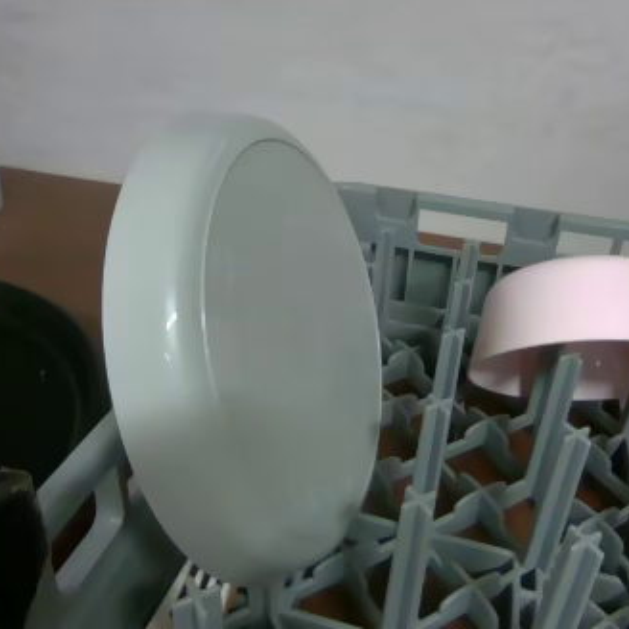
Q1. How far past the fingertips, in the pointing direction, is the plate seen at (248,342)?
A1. Approx. 104 millimeters.

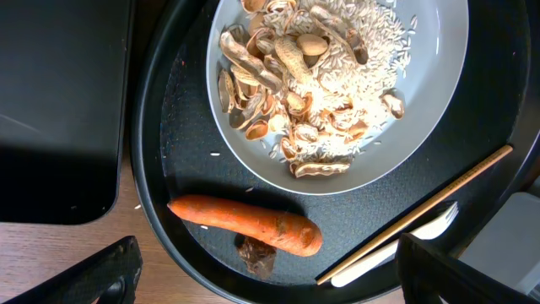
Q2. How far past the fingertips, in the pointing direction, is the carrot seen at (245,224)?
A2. Approx. 95 millimeters.

